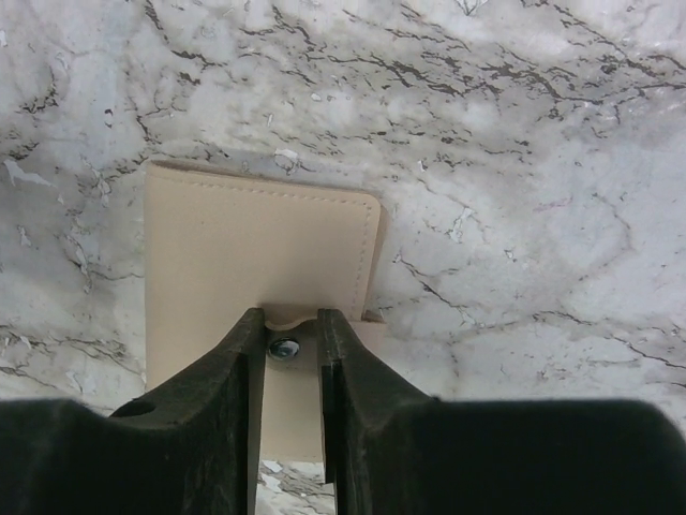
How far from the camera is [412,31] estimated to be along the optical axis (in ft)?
0.42

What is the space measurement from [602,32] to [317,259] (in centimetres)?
10.1

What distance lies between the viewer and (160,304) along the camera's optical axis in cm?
16.5

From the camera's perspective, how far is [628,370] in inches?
6.44

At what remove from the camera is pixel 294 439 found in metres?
0.18

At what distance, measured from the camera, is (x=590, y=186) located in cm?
14.1

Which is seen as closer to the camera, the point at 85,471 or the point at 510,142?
the point at 85,471

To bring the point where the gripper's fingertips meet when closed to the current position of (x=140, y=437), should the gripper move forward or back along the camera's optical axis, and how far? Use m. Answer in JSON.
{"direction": "back", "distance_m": 0.107}

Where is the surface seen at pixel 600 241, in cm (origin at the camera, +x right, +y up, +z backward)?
(7.9, 0.5, -14.7)

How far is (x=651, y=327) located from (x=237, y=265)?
0.452 feet

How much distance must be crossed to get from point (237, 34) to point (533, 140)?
0.300ft

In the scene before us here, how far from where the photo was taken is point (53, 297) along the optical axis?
18.0 cm

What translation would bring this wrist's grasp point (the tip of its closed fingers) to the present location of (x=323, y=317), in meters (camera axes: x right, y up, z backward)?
(0.010, 0.002, 0.010)

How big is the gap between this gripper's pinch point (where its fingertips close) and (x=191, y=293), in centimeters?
4.1

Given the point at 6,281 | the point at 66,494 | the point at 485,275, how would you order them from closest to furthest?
the point at 66,494 < the point at 485,275 < the point at 6,281

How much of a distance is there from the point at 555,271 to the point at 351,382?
95mm

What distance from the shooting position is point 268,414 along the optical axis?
17.4cm

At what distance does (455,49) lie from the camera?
0.13m

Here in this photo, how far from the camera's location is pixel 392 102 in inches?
5.42

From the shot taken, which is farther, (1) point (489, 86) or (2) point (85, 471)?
(1) point (489, 86)

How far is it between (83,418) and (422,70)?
0.13 m

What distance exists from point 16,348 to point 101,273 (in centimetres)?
6.4

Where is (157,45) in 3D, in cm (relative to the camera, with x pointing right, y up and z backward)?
(-5.7, 6.5, -13.8)

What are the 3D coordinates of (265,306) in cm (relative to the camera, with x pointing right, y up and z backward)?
(-2.7, -1.7, -16.0)

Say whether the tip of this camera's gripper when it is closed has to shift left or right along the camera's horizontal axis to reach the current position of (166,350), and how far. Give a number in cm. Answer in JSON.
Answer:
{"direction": "left", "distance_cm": 5.2}

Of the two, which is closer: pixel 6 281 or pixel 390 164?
pixel 390 164

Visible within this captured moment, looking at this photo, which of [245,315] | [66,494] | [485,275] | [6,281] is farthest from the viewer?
[6,281]
